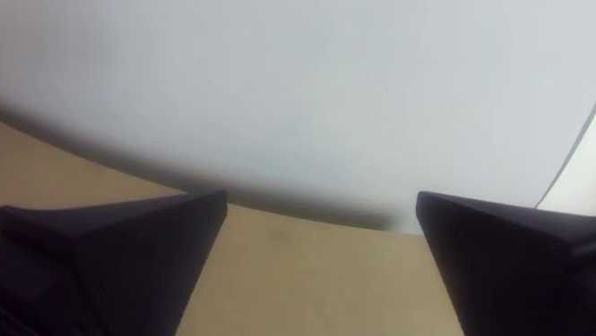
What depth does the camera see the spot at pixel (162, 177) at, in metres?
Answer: approx. 0.563 metres
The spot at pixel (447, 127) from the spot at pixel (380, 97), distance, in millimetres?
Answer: approx. 135 millimetres
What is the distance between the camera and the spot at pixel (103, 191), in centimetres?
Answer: approx. 38.8 centimetres
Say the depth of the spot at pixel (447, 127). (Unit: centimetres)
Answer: approx. 47.5 centimetres
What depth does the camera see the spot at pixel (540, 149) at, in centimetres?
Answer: approx. 49.7 centimetres
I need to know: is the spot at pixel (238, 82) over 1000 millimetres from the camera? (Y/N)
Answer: N
